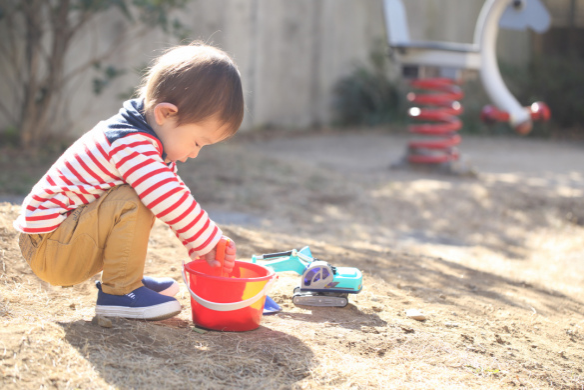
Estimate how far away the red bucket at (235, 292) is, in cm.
225.8
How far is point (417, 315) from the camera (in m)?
2.568
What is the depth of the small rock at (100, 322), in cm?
217.6
